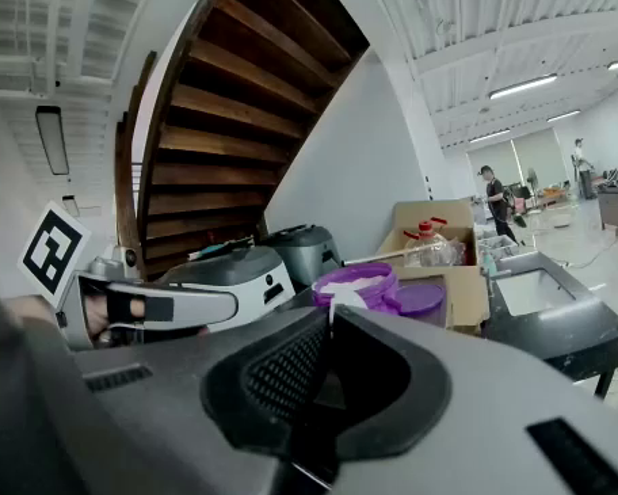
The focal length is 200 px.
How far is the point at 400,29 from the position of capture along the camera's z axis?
873 mm

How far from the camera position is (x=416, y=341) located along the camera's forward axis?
70 mm

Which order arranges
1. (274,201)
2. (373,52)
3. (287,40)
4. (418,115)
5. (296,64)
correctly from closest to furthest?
(287,40) < (296,64) < (373,52) < (418,115) < (274,201)

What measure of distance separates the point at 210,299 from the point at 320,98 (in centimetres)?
191.3

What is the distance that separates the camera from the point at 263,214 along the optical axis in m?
2.310

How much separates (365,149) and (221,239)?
1665 mm

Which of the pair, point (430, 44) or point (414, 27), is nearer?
point (414, 27)

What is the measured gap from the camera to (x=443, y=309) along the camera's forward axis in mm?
440

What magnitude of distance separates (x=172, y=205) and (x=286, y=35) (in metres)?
1.482

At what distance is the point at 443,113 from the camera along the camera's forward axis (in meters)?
2.670

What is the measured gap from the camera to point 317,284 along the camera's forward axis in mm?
447

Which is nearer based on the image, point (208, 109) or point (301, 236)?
point (208, 109)

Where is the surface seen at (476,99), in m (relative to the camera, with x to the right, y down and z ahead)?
(2.887, -2.441, 2.255)

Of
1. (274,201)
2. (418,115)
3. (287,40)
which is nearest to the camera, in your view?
(287,40)

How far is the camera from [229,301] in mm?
183

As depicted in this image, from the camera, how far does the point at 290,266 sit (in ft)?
4.847

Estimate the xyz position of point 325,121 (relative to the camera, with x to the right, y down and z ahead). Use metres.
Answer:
(0.135, -1.119, 1.604)

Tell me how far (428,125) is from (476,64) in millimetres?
1300

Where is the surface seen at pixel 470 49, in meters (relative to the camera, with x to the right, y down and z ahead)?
(1.648, -1.961, 1.093)

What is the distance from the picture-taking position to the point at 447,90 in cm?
204.2

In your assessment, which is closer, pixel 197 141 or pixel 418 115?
pixel 197 141

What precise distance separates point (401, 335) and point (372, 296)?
260 mm

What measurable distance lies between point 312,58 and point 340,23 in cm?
35.4
